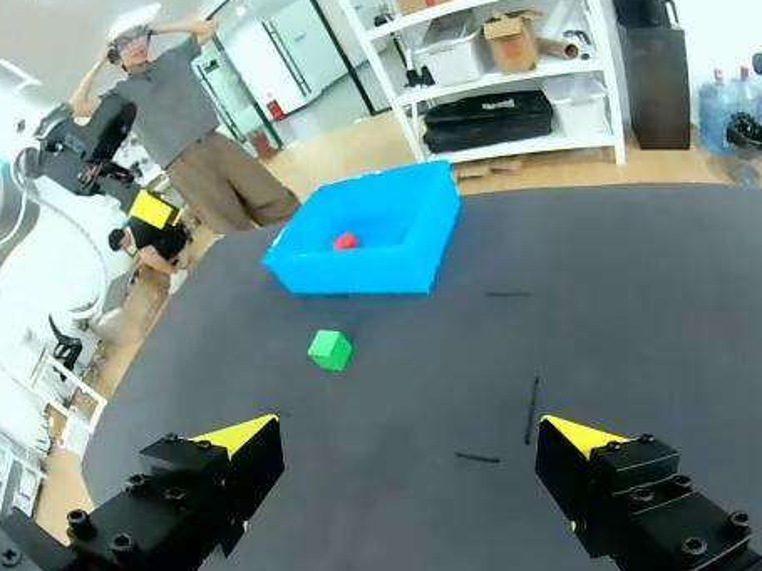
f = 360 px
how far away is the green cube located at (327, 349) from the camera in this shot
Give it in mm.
351mm.

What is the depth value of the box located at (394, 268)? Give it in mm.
367mm.

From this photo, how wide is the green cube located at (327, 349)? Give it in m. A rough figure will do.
0.05m.

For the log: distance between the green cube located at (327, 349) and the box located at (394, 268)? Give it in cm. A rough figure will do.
11cm.

